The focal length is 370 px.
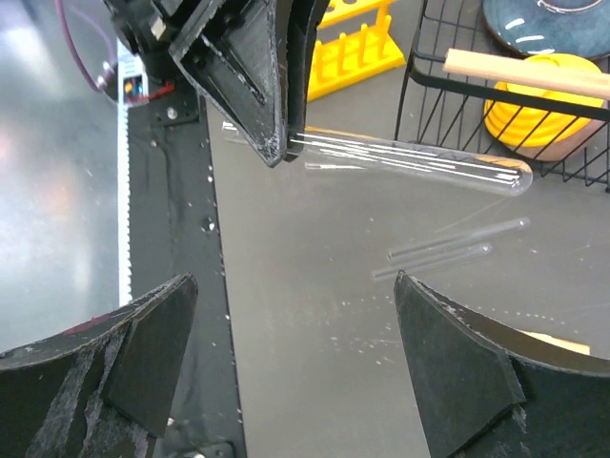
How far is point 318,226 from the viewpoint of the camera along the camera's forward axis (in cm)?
47.1

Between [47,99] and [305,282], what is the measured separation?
1.576ft

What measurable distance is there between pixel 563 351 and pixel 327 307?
1.199 ft

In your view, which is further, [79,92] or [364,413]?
[79,92]

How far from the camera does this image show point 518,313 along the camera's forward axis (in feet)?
1.387

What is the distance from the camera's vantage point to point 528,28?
19.84 inches

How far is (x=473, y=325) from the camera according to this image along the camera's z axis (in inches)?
3.62

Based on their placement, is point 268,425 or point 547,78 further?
point 268,425

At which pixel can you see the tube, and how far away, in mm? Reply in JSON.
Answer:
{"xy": [429, 167], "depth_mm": 194}

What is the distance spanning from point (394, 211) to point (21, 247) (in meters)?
0.478

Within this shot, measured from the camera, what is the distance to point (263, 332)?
0.429m

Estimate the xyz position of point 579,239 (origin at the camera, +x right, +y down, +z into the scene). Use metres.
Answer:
(0.334, 0.009, 0.448)

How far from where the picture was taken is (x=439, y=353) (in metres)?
0.102

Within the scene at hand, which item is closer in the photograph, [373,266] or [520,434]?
[520,434]

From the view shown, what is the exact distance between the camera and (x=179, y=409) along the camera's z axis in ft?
1.313

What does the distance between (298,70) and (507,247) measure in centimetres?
35.6

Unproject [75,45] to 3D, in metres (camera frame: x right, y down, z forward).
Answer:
(-0.370, -0.302, 0.596)

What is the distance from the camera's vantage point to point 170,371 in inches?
4.65
